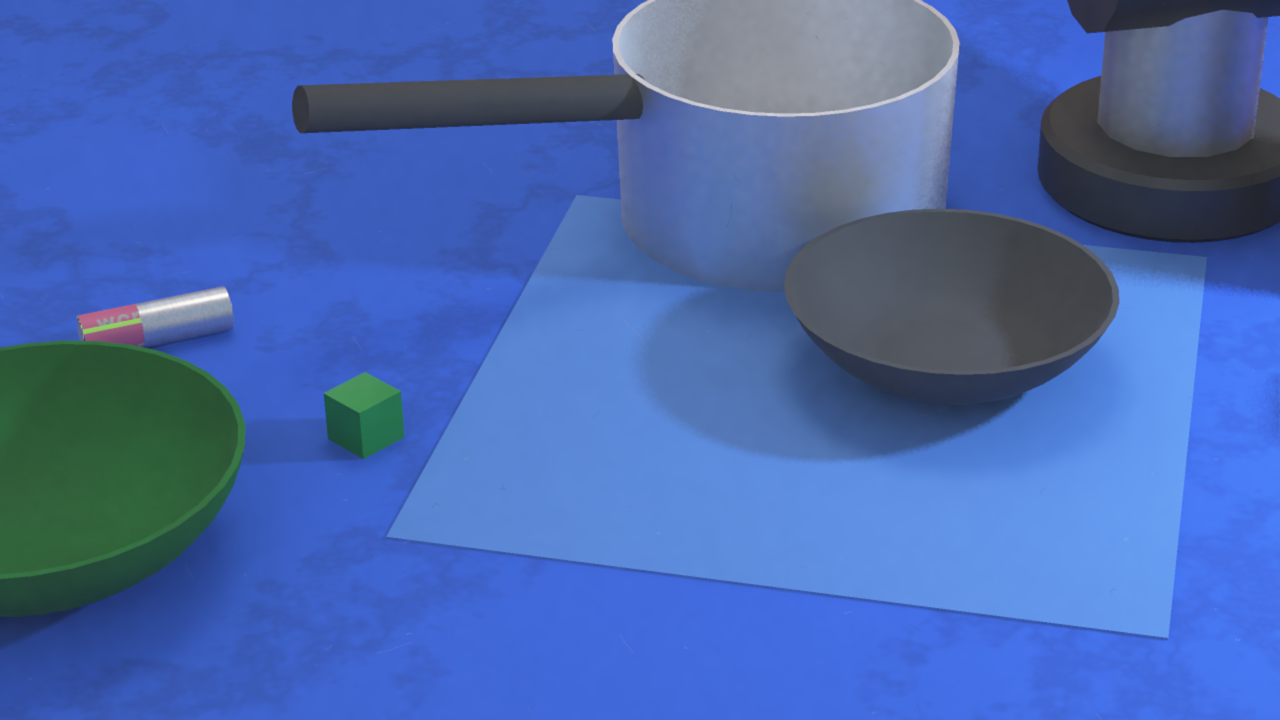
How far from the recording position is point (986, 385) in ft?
3.58

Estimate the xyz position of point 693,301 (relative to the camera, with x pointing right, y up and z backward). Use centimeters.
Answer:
(2.6, 2.8, -121.8)

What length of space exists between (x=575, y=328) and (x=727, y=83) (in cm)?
20.8

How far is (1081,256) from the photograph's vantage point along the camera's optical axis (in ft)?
3.85

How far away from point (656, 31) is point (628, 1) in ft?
0.77

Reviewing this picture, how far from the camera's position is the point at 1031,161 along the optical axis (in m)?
1.34

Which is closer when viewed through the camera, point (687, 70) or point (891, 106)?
point (891, 106)

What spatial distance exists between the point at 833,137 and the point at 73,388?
1.195 ft

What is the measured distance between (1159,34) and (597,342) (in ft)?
1.04

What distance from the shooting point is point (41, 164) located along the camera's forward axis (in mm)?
1355

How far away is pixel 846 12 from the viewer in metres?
1.32

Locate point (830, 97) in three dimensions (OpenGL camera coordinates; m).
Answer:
(0.101, 0.139, -1.343)

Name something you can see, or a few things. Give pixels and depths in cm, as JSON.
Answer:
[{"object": "pot", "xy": [717, 161], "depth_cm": 119.4}, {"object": "battery", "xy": [160, 319], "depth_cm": 118.0}]

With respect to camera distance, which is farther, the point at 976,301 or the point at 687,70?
the point at 687,70

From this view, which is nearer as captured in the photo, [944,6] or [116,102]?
[116,102]

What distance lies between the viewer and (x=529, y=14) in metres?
1.51

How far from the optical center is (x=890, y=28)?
1304mm

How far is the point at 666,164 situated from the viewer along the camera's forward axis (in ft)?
3.98
